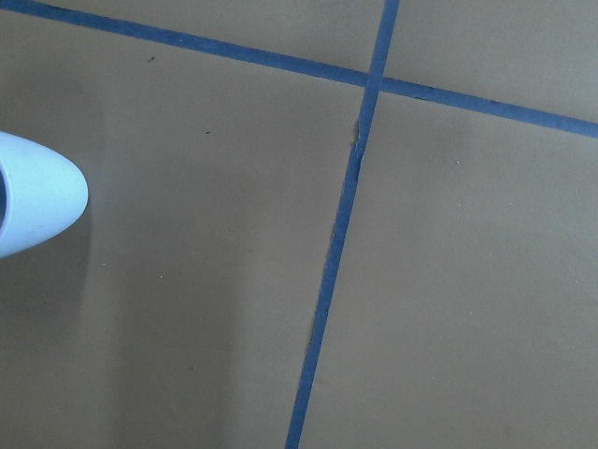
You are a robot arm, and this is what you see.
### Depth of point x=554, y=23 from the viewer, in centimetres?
It's 30.8 centimetres away.

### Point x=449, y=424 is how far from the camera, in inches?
13.1 inches or so.

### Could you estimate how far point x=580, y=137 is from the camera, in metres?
0.315 metres or so.

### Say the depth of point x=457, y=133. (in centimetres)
Maybe 31.4 centimetres.

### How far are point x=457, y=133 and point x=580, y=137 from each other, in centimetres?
They're about 9.1 centimetres apart.

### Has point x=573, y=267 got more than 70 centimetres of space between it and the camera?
no

